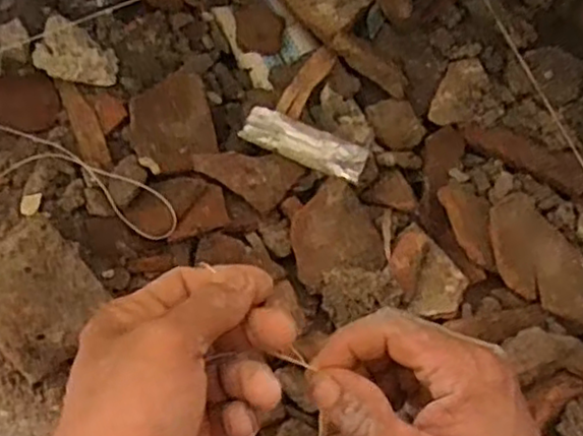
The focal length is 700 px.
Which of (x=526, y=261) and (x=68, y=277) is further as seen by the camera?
(x=526, y=261)

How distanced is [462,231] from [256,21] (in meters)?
0.237

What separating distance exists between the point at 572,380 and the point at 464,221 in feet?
0.460

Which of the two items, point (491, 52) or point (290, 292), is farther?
point (491, 52)

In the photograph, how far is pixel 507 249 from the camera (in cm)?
50.8

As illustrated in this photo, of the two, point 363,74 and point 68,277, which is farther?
point 363,74

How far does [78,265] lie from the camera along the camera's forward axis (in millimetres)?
471

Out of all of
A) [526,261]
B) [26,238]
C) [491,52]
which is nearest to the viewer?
[26,238]

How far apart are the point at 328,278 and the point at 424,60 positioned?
206 millimetres

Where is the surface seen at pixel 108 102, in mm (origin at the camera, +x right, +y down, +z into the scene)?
(-142, -90, 547)

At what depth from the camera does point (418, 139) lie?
561mm

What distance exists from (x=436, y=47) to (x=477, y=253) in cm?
18.0

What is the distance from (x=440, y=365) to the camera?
0.951ft

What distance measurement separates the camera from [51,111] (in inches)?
21.40

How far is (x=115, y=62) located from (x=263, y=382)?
1.209 ft

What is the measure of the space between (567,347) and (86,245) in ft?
1.140

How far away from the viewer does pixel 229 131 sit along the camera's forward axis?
0.577 meters

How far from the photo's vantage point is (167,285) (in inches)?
12.00

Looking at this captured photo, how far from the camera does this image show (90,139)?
536 mm

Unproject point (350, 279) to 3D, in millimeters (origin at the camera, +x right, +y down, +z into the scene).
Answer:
(41, 43, 485)

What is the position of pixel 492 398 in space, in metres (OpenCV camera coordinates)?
(0.081, 0.073, 0.284)

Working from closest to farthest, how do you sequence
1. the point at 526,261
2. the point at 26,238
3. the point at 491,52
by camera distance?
1. the point at 26,238
2. the point at 526,261
3. the point at 491,52

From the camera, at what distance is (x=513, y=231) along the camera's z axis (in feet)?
1.692
